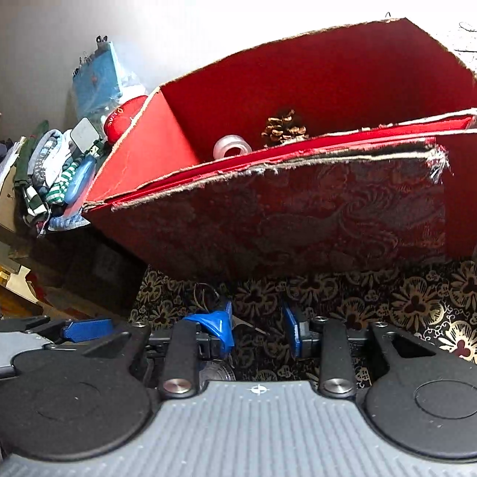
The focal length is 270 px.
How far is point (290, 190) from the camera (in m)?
0.130
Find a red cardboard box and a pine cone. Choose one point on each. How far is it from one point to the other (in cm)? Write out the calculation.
Red cardboard box: pixel (298, 220), depth ~ 15.3 cm
Pine cone: pixel (284, 127), depth ~ 27.0 cm
Difference in the image plane ~ 10.8 cm
Depth difference = 27.0 - 15.3 = 11.7 cm
Distance = sqrt(difference in the image plane**2 + depth difference**2) = sqrt(10.8**2 + 11.7**2) = 15.9 cm
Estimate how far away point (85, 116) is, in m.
0.671
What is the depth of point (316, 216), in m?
0.147
